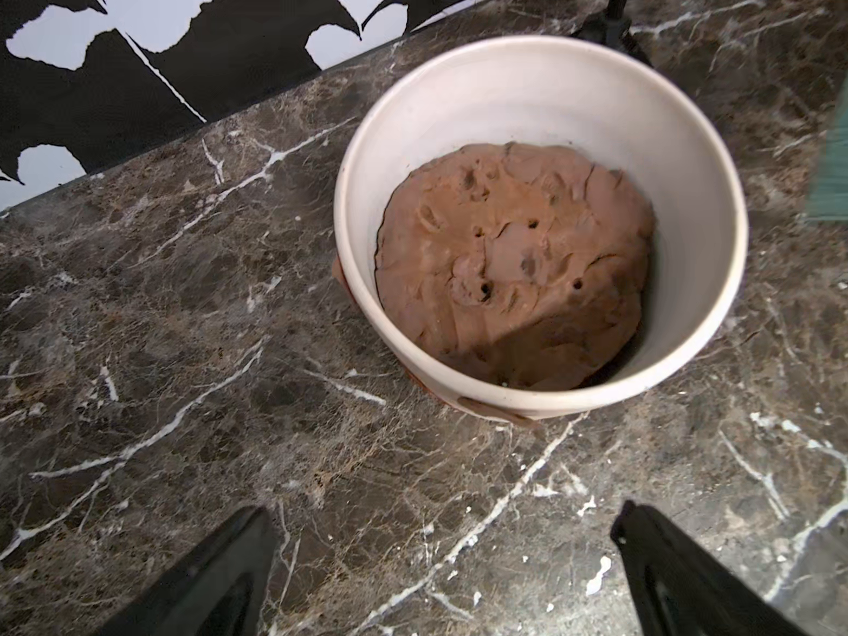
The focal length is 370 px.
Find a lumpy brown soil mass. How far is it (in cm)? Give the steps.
Location: (516, 231)
Edge pixels: (378, 243), (644, 282)
Apparent size = sqrt((644 - 378)^2 + (282 - 243)^2) = 269 px
Real size: about 17.5 cm
Distance from the camera = focal length * real size / apparent size = 370 * 17.5 / 269 = 24.1 cm
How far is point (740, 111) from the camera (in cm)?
39.5
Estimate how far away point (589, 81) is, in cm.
22.2
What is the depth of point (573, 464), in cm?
30.1
